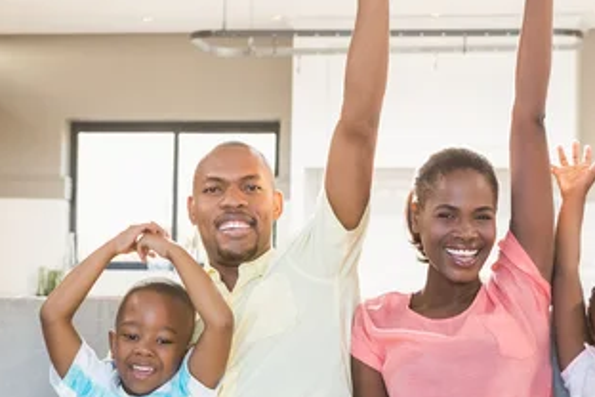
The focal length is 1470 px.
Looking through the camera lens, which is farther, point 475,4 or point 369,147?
point 475,4

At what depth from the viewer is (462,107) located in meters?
8.74

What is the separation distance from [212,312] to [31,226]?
7319 millimetres

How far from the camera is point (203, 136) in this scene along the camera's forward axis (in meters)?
9.73

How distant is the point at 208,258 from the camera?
2481mm

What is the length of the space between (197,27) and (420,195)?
6.92 meters

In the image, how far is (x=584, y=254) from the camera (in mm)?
9025

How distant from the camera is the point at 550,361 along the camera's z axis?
237 centimetres

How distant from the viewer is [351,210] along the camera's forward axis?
232cm

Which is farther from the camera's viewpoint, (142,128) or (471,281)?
(142,128)

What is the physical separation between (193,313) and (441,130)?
6.48m

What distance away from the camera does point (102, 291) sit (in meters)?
8.98

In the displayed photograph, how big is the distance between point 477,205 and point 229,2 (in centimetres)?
616

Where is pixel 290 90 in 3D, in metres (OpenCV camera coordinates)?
(-0.04, -0.68, 9.29)

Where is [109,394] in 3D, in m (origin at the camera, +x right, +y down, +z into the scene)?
(-0.30, 0.31, 2.32)

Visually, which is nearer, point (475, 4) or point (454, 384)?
point (454, 384)

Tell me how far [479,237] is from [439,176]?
0.12m

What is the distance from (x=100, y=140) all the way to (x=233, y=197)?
24.5 feet

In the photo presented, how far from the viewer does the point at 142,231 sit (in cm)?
240

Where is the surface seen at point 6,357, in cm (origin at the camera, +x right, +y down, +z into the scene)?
(-53, 29, 264)

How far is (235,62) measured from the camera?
9337mm
